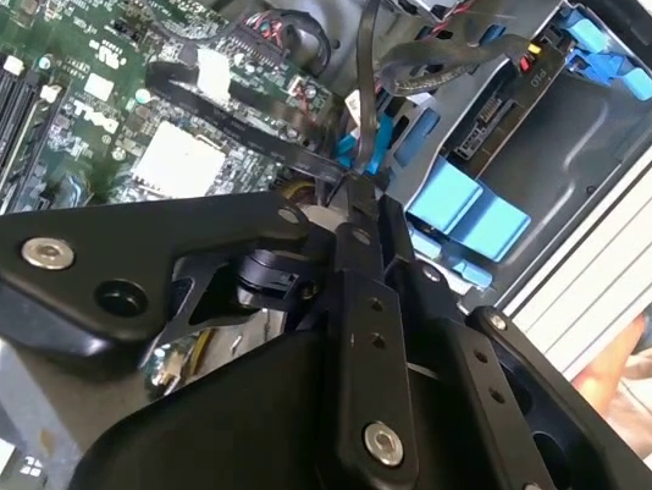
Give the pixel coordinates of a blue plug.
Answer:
(348, 153)

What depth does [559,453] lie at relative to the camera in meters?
0.092

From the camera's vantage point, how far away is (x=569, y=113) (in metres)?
0.244

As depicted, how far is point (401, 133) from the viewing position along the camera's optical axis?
9.60 inches

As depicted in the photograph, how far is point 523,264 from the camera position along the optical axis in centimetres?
22.5

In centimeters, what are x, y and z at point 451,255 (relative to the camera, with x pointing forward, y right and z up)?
(22.0, 5.8, -0.5)

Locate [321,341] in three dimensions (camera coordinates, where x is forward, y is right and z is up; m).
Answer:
(0.088, -0.001, -0.017)

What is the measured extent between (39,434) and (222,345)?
0.282 m

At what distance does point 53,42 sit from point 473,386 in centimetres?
29.8

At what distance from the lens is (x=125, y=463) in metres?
0.055

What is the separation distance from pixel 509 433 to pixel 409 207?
0.137 meters

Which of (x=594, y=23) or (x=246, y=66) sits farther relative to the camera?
(x=246, y=66)

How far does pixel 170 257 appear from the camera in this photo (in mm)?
82

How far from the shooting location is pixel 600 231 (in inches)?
16.39

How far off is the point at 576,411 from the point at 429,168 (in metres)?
0.125

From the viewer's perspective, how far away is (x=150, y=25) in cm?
27.7

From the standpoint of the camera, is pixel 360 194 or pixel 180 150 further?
pixel 180 150

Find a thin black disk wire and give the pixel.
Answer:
(369, 51)

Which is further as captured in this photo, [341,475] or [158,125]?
[158,125]
